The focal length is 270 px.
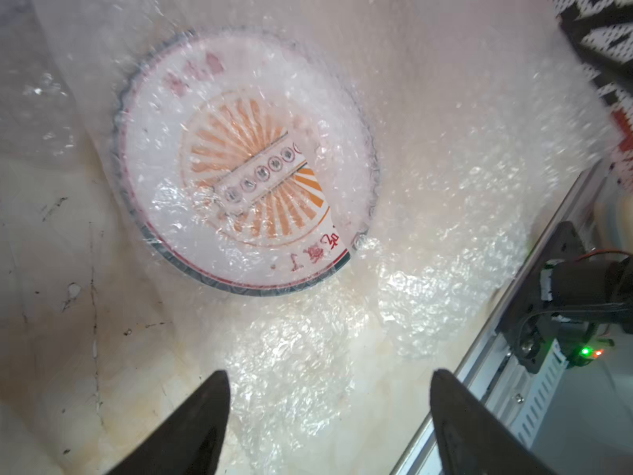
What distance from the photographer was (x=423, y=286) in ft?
0.80

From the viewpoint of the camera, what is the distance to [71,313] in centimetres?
15.5

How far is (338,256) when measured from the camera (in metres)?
0.21

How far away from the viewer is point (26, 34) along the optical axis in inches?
6.20

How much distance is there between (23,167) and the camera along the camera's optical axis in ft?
0.50

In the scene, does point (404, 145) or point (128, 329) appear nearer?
point (128, 329)

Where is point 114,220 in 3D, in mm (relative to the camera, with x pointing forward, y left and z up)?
(165, 120, 10)

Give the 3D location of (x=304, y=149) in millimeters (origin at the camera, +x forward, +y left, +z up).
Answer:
(214, 9, 66)

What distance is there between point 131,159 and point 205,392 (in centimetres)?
14.9

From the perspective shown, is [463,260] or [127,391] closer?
[127,391]

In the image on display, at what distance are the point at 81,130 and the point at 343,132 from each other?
17.7cm

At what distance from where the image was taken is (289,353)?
0.635 feet

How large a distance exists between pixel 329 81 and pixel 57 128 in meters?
0.19

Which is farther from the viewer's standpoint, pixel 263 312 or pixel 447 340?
pixel 447 340

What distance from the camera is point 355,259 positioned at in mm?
220

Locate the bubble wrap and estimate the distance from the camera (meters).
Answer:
(439, 196), 0.263 meters

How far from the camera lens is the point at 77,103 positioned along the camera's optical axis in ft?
0.54

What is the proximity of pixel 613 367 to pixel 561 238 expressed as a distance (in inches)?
7.76
